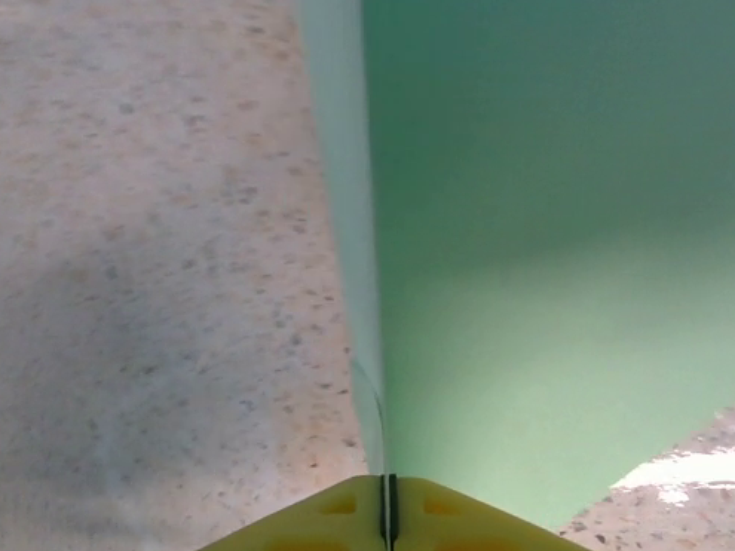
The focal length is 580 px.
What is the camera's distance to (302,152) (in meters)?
0.15

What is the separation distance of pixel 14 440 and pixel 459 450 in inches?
11.05

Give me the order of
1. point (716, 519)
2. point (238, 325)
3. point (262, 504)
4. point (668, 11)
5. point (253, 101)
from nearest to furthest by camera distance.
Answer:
point (668, 11), point (716, 519), point (253, 101), point (238, 325), point (262, 504)

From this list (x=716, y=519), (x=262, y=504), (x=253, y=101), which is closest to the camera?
(x=716, y=519)

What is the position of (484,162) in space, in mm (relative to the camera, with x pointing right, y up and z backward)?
(24, 23, -120)

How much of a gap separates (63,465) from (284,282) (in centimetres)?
19.8

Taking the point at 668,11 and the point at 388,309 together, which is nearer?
the point at 668,11

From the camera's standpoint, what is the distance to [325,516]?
0.07 meters

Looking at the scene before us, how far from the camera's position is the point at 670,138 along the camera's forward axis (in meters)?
0.10

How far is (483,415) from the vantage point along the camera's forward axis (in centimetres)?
13.2

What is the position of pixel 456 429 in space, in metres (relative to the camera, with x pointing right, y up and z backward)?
(0.021, -0.036, -0.135)

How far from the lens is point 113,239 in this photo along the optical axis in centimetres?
21.0

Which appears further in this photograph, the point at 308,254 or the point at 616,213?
the point at 308,254

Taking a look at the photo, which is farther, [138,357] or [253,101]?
[138,357]

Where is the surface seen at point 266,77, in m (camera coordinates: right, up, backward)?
(-0.026, 0.051, -0.153)

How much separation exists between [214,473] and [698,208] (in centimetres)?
18.8

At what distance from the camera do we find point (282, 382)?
0.604ft

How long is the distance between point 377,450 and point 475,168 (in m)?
0.09

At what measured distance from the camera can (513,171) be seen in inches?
4.62

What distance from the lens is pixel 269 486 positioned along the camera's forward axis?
204 millimetres

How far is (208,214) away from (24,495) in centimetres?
25.5

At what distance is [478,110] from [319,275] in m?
0.07

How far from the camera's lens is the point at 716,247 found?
0.339ft
